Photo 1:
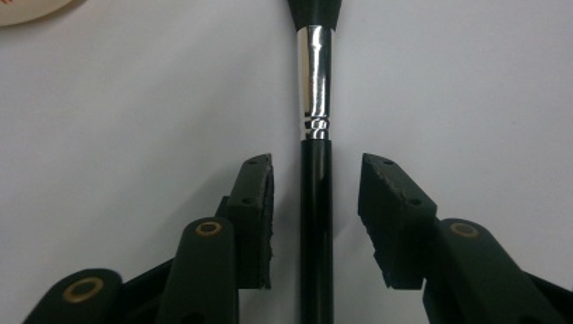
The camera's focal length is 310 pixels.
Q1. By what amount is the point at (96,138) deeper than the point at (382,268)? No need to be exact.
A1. I'd say 42 mm.

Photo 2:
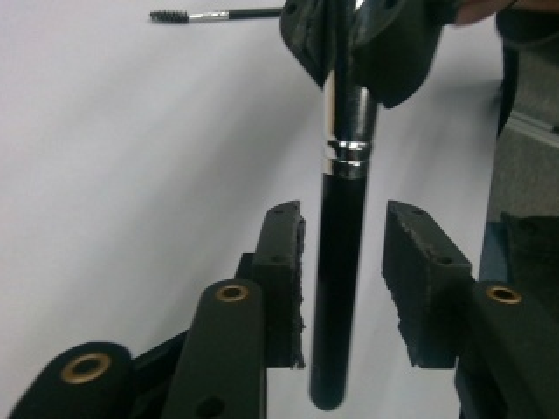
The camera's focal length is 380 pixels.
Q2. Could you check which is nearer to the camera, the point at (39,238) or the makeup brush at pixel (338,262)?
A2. It's the makeup brush at pixel (338,262).

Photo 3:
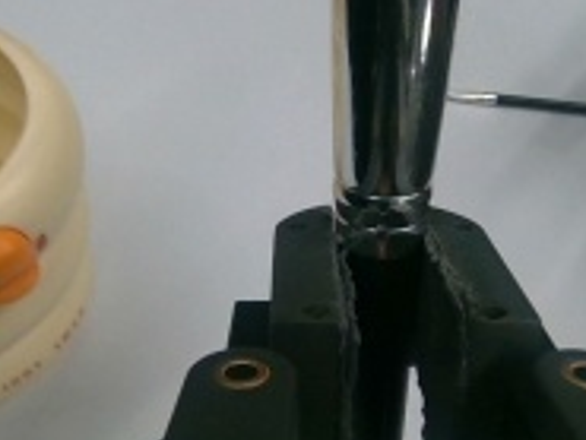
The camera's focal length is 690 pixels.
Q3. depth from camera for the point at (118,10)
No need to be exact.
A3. The point at (118,10) sits about 361 mm away.

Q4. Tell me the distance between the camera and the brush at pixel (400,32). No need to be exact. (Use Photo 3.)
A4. 77 mm from the camera.

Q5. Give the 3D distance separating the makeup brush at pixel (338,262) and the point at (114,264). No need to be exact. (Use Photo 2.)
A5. About 129 mm apart.

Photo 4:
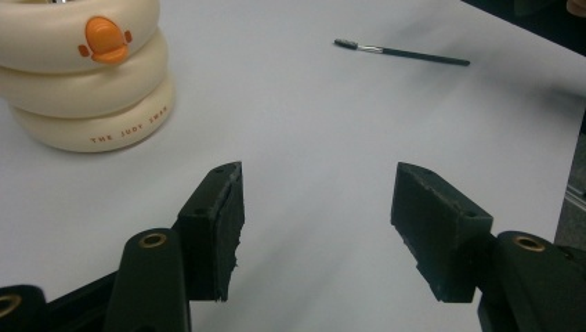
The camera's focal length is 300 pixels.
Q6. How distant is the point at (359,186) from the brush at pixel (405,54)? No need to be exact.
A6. Somewhere around 204 mm.

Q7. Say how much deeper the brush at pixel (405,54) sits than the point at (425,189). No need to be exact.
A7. Depth difference is 264 mm.

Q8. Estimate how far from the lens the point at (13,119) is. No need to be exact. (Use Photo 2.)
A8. Roughly 227 mm from the viewpoint.

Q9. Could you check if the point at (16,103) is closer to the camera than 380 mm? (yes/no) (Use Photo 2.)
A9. yes

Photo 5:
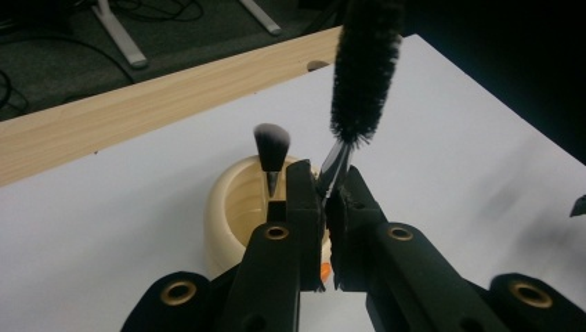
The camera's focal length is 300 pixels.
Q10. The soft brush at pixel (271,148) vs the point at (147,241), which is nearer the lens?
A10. The soft brush at pixel (271,148) is closest.

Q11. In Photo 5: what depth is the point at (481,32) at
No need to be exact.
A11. 625 mm from the camera.

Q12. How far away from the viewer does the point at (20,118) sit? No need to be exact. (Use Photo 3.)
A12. It's 214 mm away.

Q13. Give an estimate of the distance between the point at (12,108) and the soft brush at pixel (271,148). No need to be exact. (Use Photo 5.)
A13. Close to 1266 mm.

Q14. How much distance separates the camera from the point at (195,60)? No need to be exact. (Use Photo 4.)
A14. That's 285 mm.

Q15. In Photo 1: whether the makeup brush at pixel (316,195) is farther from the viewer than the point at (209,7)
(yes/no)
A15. no

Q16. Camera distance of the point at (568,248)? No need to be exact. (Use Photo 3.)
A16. The depth is 330 mm.

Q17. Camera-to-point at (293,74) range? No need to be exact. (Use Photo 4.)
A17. It's 297 mm away.

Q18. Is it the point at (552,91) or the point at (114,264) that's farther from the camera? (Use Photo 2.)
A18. The point at (552,91) is the more distant one.

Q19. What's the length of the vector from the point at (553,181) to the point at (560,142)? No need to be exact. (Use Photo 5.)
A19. My estimate is 210 mm.

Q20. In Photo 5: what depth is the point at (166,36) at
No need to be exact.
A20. The depth is 1363 mm.

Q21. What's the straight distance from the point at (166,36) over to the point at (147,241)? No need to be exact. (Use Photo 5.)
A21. They're about 1353 mm apart.

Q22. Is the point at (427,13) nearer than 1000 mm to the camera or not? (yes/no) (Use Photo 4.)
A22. yes

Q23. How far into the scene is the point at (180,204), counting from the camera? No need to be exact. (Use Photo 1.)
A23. Somewhere near 121 mm.

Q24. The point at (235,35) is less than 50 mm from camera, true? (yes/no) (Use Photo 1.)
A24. no

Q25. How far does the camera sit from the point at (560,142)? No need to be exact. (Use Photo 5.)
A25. The point at (560,142) sits about 586 mm away.

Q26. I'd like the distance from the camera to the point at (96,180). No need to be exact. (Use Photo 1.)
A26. Depth: 122 mm.

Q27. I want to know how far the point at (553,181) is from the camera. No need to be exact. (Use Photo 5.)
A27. About 445 mm from the camera.

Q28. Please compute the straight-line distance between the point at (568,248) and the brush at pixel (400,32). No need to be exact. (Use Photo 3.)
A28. Around 282 mm.

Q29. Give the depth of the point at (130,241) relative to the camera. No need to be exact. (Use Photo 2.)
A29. It's 192 mm away.

